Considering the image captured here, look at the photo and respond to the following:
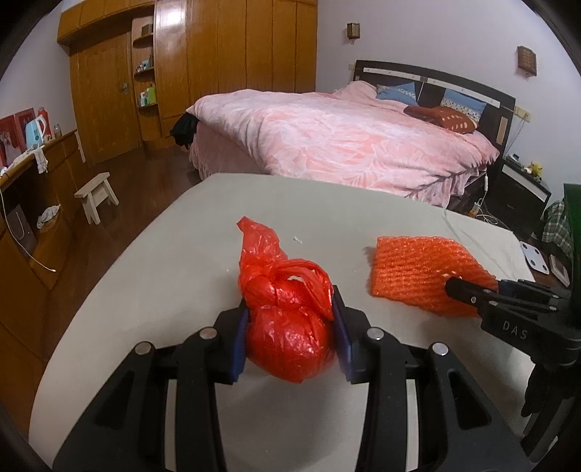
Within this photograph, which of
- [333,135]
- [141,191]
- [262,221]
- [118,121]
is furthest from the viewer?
[118,121]

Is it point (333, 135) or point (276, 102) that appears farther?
point (276, 102)

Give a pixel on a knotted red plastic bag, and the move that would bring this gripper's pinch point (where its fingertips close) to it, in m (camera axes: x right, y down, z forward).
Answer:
[286,308], offset (-0.002, -0.005, -0.037)

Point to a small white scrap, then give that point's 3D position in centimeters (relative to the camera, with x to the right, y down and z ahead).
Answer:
(297, 240), at (0.6, 0.2, 23.6)

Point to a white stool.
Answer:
[96,193]

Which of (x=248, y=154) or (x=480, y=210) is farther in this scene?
(x=480, y=210)

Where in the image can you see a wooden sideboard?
[33, 218]

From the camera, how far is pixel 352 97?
72.19 inches

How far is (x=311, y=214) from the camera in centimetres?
27.3

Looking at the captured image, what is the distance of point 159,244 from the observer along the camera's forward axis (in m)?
0.229

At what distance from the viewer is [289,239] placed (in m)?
0.237

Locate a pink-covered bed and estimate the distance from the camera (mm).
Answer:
(344,133), 509 mm

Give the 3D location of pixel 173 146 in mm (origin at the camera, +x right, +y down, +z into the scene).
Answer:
(-1505, -1162, 2367)

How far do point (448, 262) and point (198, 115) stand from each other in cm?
133.4

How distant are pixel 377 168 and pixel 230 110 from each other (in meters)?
0.558

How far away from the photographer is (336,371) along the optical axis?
0.132 meters

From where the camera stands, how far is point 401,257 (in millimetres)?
187

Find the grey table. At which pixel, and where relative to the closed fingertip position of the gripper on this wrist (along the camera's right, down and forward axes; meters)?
(152, 276), offset (-0.142, 0.004, 0.062)

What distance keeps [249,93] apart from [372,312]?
1.716 metres

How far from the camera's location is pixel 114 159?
90.24 inches

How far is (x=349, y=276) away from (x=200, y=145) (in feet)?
4.127

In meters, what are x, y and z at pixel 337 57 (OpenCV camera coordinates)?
(0.638, -2.530, 2.317)

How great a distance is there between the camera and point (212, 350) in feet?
0.227
